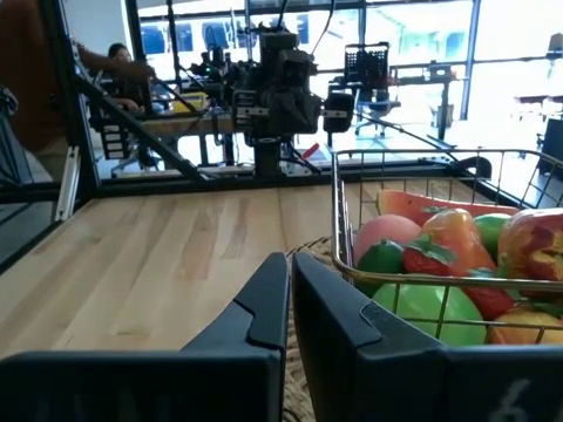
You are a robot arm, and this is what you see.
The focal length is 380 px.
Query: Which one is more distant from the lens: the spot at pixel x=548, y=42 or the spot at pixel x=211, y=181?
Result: spot at pixel x=548, y=42
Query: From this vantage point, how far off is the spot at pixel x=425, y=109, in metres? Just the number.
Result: 3.87
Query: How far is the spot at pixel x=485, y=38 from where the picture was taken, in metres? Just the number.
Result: 3.77
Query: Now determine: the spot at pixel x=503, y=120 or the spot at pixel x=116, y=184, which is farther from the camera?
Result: spot at pixel x=503, y=120
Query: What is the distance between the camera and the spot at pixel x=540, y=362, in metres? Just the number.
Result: 0.04
